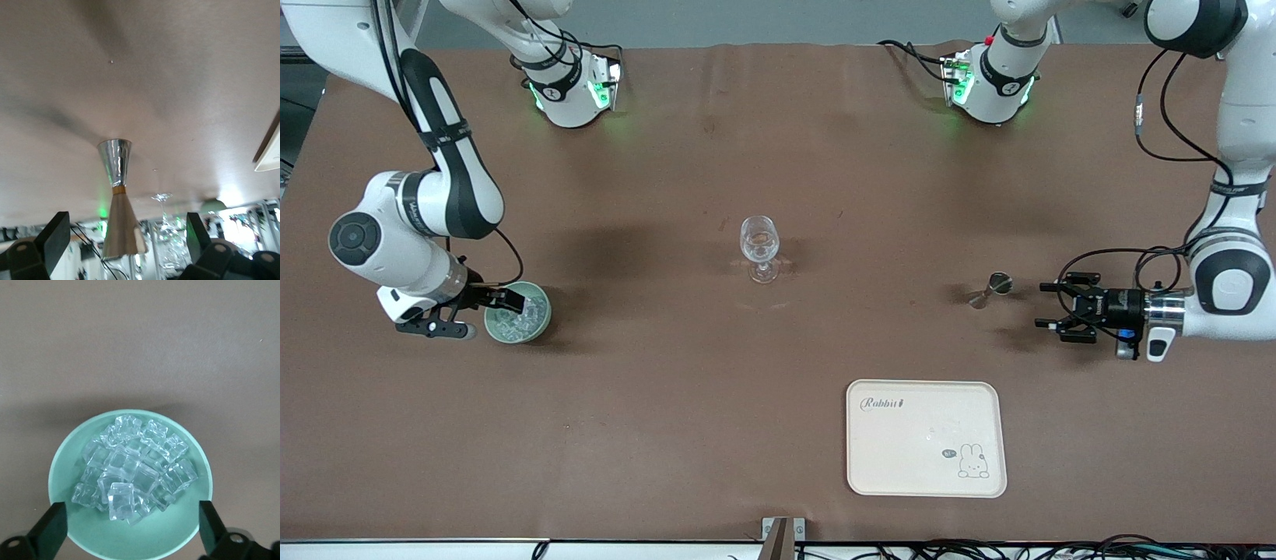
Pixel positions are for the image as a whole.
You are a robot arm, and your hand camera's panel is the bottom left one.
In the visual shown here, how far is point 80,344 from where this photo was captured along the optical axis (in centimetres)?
23.0

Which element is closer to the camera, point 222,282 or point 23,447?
point 222,282

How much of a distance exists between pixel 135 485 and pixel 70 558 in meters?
0.13

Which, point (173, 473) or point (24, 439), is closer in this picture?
point (173, 473)

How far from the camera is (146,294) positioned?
0.22 m

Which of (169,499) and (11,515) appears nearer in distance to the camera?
(169,499)

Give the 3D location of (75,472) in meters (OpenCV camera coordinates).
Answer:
(-0.058, 0.048, 0.217)

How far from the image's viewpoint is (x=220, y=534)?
0.11 metres

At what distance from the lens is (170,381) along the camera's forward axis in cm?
23.2

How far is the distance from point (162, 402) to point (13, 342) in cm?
15.4

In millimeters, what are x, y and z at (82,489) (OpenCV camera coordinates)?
(-52, 63, 218)

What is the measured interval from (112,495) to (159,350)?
0.14m

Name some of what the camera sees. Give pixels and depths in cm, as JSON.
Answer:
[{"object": "ice", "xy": [133, 470], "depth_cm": 21.6}, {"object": "pale green bowl", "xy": [76, 531], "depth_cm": 20.8}]

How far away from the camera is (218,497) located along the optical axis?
249mm

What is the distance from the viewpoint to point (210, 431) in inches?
9.39

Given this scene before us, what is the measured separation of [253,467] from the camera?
9.57 inches

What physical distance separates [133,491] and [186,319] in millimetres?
167

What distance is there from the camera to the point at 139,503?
22.1cm
